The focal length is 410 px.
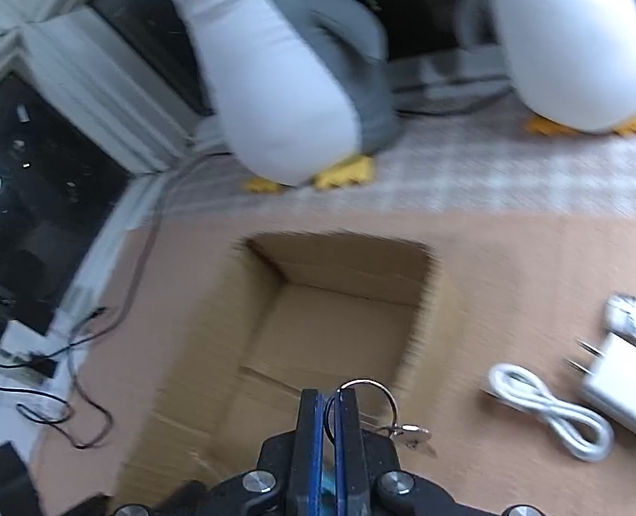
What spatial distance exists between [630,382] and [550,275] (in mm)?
92

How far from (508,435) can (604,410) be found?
0.056 metres

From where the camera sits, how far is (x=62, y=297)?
56.3cm

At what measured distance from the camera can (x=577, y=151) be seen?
26.6cm

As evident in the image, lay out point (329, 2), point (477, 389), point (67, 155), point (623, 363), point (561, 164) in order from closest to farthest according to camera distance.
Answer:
point (623, 363), point (477, 389), point (561, 164), point (329, 2), point (67, 155)

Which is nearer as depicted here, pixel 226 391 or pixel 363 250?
pixel 363 250

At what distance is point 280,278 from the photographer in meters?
0.338

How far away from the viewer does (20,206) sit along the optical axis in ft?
1.663

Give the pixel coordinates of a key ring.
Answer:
(371,399)

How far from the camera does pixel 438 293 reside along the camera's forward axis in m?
0.194

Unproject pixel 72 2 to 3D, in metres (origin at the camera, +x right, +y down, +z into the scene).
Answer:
(-0.341, -0.367, 0.415)

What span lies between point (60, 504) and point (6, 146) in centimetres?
51.1

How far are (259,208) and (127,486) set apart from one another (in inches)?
11.96

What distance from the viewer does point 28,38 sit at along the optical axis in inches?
17.05

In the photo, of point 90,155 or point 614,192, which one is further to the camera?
point 90,155

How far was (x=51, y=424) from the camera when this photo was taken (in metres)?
0.435

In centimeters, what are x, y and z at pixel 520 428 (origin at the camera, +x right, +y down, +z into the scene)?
(11.1, 9.1, 18.9)

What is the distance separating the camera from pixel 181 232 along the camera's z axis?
0.509 metres
